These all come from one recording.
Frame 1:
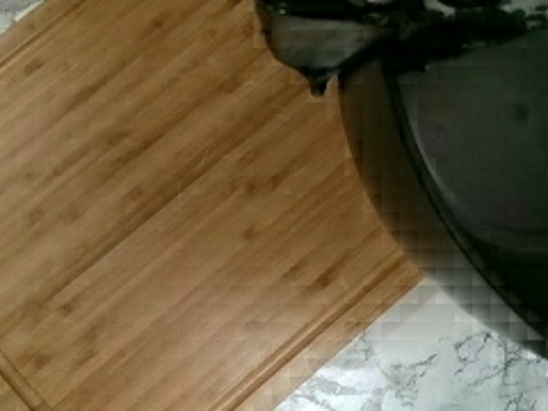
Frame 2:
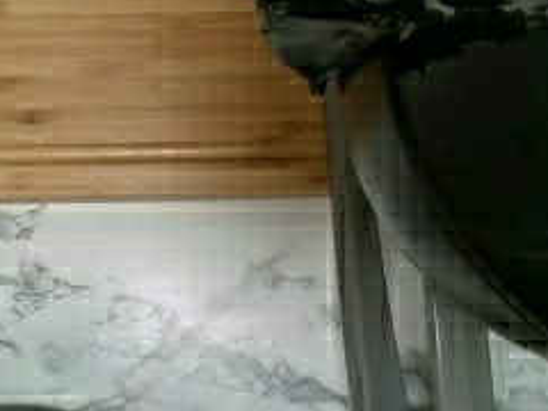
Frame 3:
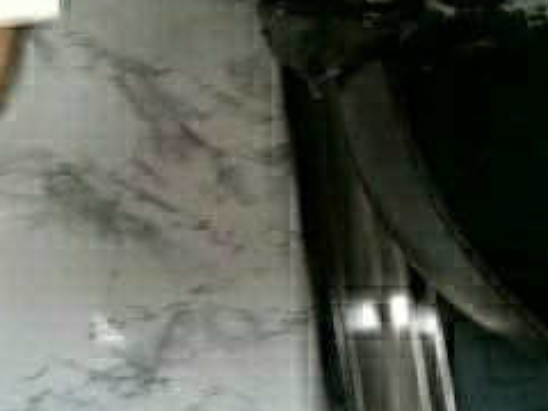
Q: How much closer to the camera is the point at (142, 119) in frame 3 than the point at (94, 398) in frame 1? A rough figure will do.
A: 16 cm
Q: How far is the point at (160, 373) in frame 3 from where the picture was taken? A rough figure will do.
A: 25 cm
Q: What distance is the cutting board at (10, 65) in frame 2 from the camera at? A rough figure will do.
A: 31 cm
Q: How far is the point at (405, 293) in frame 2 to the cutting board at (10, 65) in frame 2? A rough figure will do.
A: 20 cm
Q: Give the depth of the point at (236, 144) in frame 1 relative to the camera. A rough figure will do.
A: 44 cm
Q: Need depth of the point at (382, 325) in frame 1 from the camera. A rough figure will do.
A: 44 cm
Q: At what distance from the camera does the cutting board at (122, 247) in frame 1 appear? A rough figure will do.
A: 43 cm
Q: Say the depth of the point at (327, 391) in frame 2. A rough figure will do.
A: 32 cm
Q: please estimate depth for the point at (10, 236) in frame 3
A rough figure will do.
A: 24 cm
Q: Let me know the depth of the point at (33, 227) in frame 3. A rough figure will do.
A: 24 cm
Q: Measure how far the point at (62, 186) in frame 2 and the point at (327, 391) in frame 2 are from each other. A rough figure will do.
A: 15 cm
